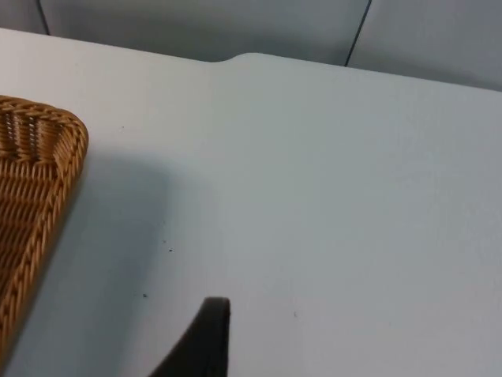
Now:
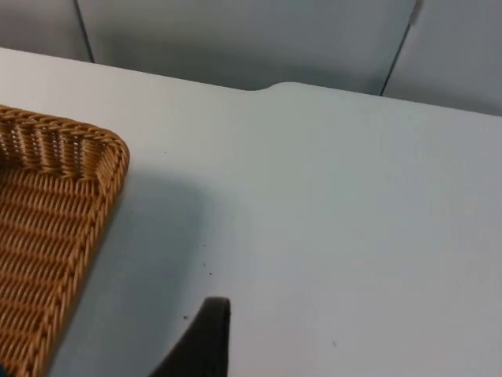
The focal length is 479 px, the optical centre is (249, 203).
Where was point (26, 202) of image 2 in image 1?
out of view
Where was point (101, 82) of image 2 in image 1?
[57, 60]
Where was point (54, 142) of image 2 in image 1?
[8, 124]
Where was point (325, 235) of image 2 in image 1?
[292, 213]
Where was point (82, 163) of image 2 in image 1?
[38, 146]
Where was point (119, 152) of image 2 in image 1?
[77, 133]
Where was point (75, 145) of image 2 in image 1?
[30, 126]
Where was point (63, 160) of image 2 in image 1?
[18, 142]
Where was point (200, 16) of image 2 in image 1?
out of view
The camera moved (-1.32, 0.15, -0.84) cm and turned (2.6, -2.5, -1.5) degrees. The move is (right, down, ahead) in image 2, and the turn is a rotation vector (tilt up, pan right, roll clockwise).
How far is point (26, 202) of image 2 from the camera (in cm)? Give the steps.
In image 1: out of view, so can't triangulate
Estimated depth ≈ 46.3 cm
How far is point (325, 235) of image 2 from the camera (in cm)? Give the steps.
In image 1: (292, 213)
Lens distortion: small
Corrected for the turn = (292, 213) rotated by (-2.6, 2.5, 1.5) degrees = (313, 236)
Shift in x = 313 - 325 = -12 px
Pixels from centre = 313 - 249 = 64 px
Depth = (focal length · move right - pixels from centre · move ahead) / shift = (479 · (-1.32) - 64 · (-0.84)) / (-12) = (-632.28 - (-53.76)) / (-12) = -578.52 / (-12) = 48.2 cm
